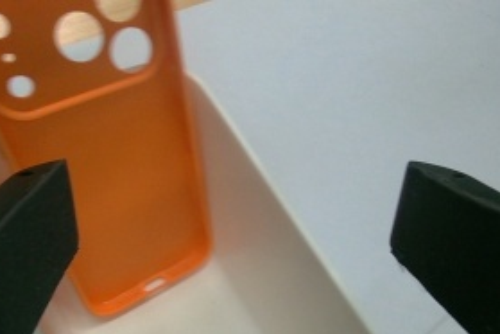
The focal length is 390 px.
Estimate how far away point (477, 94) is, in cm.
33.6
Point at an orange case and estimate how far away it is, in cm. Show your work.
Pixel: (103, 117)
Edge pixels: (12, 165), (183, 82)
Size in pixels = √((183 - 12)² + (165 - 82)²) = 190 px
True size ≈ 7.4 cm
Distance = focal length · true size / size in pixels = 390 · 7.4 / 190 = 15.2 cm
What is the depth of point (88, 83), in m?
0.147
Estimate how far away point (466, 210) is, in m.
0.075
